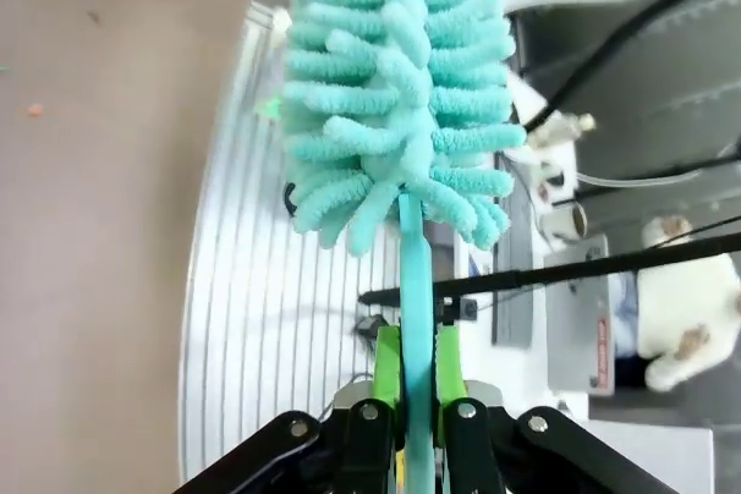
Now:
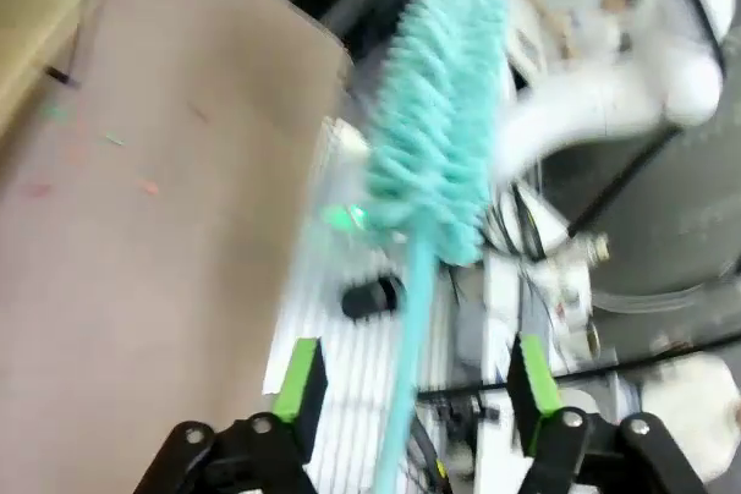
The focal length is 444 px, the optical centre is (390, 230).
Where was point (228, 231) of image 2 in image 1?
[126, 136]
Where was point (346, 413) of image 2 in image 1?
[300, 322]
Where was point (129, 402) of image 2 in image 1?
[36, 349]
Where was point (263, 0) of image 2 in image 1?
out of view
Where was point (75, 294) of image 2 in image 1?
out of view
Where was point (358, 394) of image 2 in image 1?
[313, 299]
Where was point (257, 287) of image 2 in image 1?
[165, 195]
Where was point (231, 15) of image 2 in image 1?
out of view
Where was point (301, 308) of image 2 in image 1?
[239, 210]
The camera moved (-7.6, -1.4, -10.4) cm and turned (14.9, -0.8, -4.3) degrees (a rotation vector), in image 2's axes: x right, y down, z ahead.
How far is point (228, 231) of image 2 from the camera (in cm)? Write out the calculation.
In image 1: (126, 136)
Lens distortion: too large to triangulate
Depth ≈ 56.3 cm
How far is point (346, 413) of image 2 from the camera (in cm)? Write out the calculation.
In image 1: (300, 322)
Lens distortion: too large to triangulate
Depth ≈ 76.2 cm
